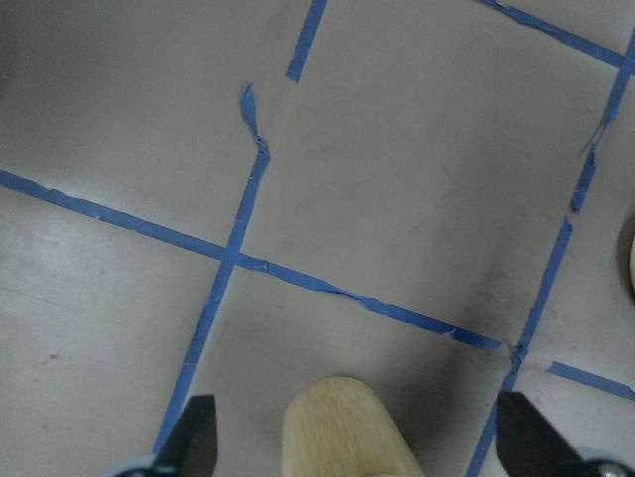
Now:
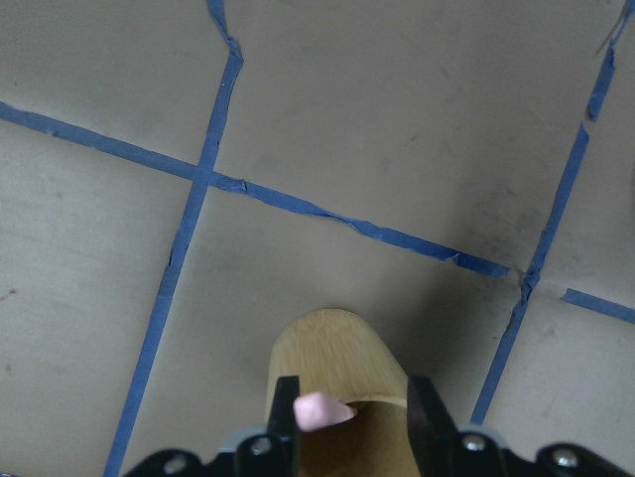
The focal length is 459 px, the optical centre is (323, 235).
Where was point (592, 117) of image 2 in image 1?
[575, 210]
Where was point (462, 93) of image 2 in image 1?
[460, 189]
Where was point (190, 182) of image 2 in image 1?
[218, 261]
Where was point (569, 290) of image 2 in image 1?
[554, 363]
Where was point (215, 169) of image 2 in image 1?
[241, 251]
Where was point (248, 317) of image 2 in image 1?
[265, 383]
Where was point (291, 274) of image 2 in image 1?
[305, 345]
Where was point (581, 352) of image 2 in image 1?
[566, 419]
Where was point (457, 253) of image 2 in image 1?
[454, 328]
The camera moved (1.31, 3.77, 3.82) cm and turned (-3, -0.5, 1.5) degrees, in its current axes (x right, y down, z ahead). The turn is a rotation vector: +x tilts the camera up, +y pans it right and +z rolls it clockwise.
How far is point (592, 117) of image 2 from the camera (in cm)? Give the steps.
Match in image 1: (575, 210)
Lens distortion: small
Corrected for the turn = (575, 210) rotated by (3, 0.5, -1.5) degrees = (580, 179)
Disparity in y = 179 - 117 = 62 px
Pixels from centre = 179 - 235 = -56 px
Depth = (focal length · move down - pixels from centre · move ahead) / disparity = (459 · 3.77 - (-56) · 3.82) / 62 = (1730.43 - (-213.92)) / 62 = 1944.35 / 62 = 31.4 cm
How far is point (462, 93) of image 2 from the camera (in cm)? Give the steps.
Match in image 1: (460, 189)
Lens distortion: small
Corrected for the turn = (460, 189) rotated by (3, 0.5, -1.5) degrees = (464, 161)
Disparity in y = 161 - 93 = 68 px
Pixels from centre = 161 - 235 = -74 px
Depth = (focal length · move down - pixels from centre · move ahead) / disparity = (459 · 3.77 - (-74) · 3.82) / 68 = (1730.43 - (-282.68)) / 68 = 2013.11 / 68 = 29.6 cm
